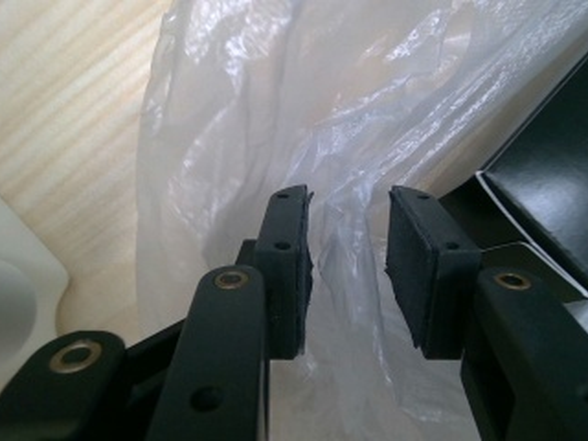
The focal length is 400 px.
[request] Looking at this photo, what's the depth of point (x=504, y=192)? A rough figure will do.
[reply] Approx. 4 in
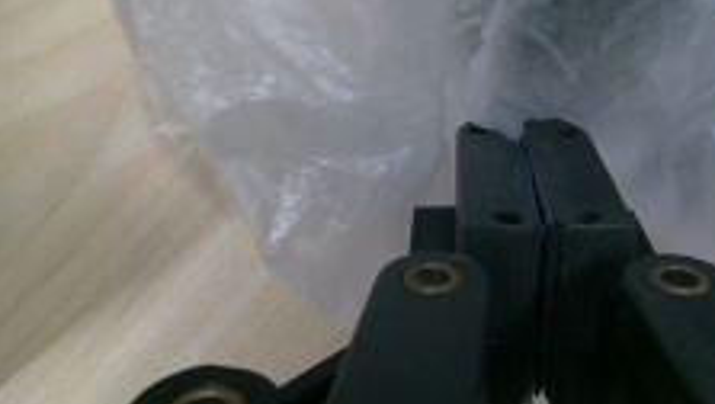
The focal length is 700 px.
[request] Looking at this photo, what's the depth of point (x=235, y=328)? A rough figure will do.
[reply] Approx. 6 in
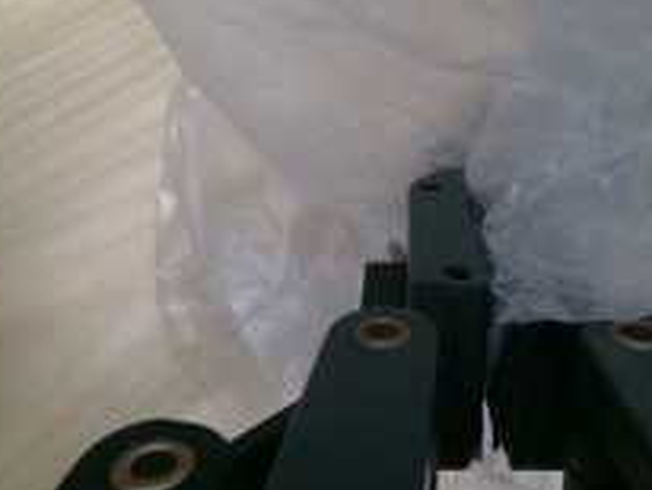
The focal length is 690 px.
[request] Looking at this photo, what's the depth of point (x=268, y=447)? A rough figure will do.
[reply] Approx. 3 in
